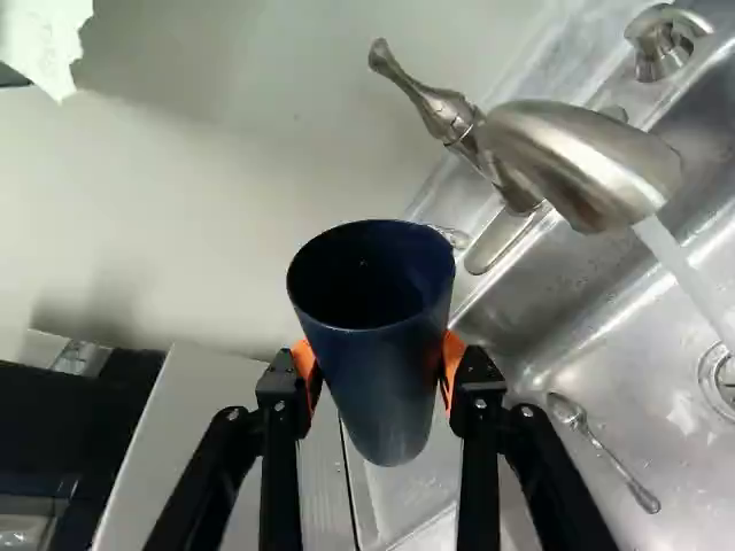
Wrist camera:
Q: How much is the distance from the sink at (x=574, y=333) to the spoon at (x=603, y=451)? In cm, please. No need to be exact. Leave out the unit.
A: 17
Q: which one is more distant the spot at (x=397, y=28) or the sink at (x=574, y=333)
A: sink at (x=574, y=333)
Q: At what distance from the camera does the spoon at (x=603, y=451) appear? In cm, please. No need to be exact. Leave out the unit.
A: 38
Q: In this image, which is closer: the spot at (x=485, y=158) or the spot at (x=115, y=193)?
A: spot at (x=485, y=158)
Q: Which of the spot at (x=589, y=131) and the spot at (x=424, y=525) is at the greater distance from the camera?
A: spot at (x=424, y=525)
